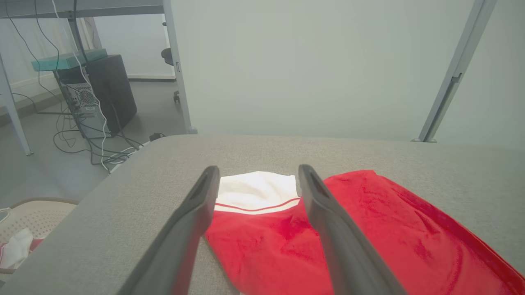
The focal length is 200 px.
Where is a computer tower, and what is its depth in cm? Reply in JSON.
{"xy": [104, 71], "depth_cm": 126.9}
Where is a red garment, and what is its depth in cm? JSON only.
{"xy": [441, 261], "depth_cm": 22.8}
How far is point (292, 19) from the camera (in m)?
0.650
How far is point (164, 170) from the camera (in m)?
0.407
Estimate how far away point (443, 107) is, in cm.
75.1
